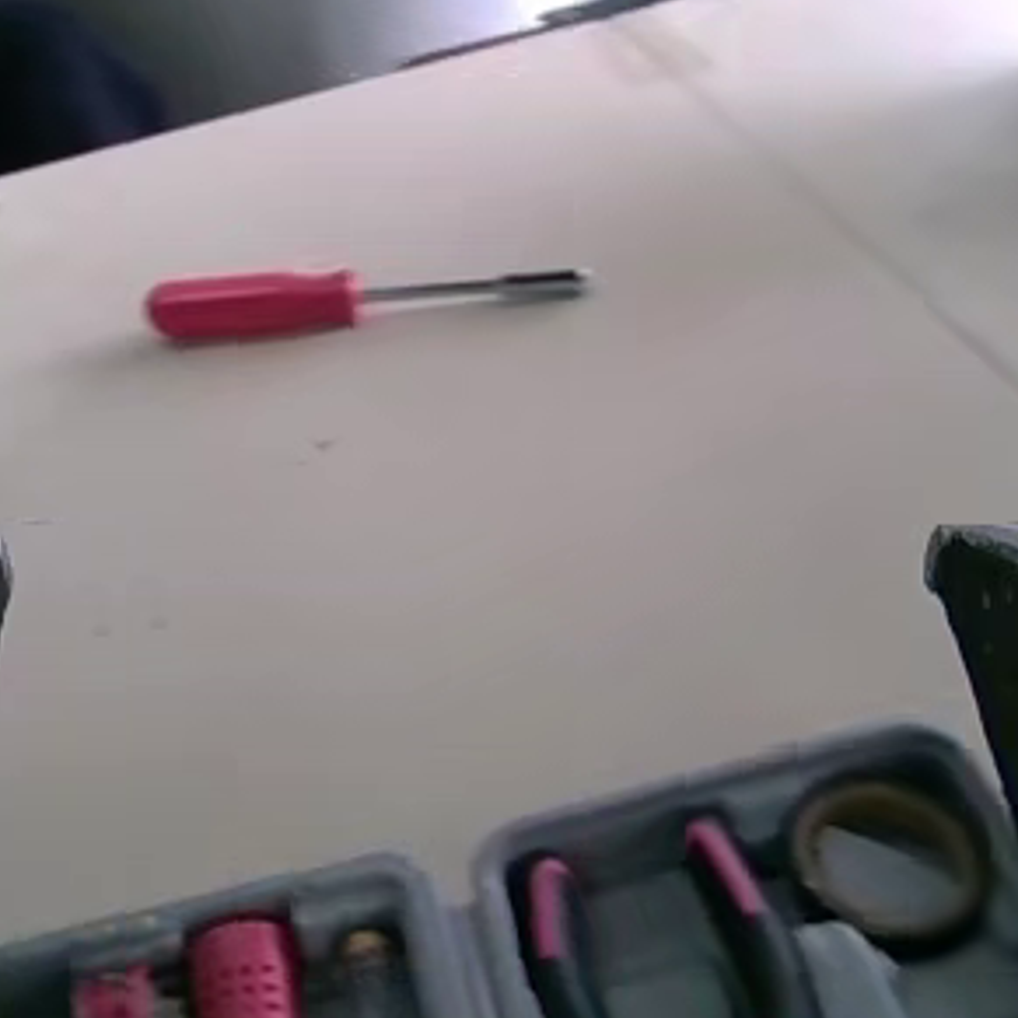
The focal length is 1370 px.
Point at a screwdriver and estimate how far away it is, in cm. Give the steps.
Position in the image: (260, 302)
Endpoints: (148, 312), (584, 283)
Apparent size = √((584 - 148)² + (312 - 283)²) = 437 px
Physical size ≈ 17.3 cm
Depth = focal length × physical size / apparent size = 1370 × 17.3 / 437 = 54.2 cm
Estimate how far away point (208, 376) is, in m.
0.54
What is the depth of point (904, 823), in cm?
31.5
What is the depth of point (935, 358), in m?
0.46
